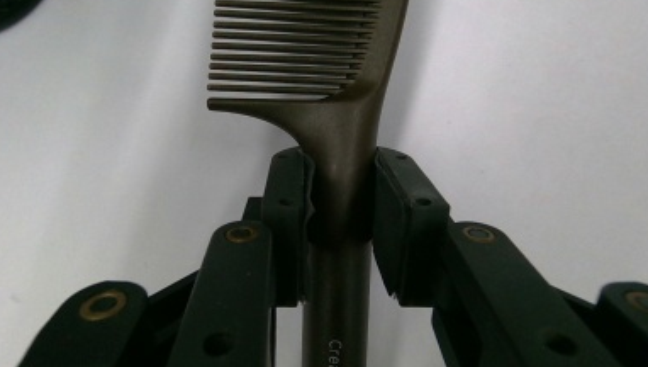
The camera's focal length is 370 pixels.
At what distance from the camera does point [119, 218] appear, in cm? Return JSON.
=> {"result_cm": 13.0}
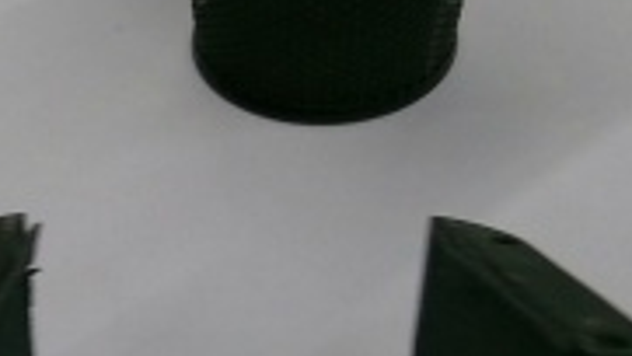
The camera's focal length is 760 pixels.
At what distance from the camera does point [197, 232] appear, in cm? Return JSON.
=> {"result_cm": 20.0}
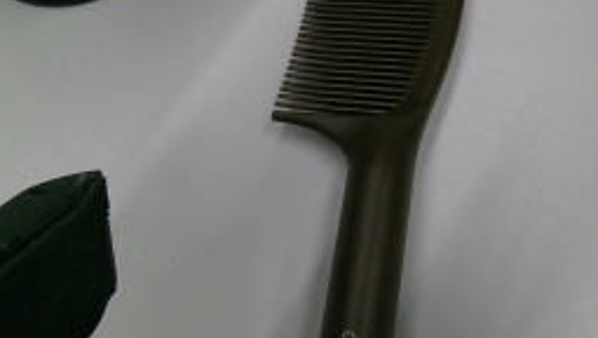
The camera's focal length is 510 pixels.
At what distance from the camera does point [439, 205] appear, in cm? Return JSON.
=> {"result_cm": 15.0}
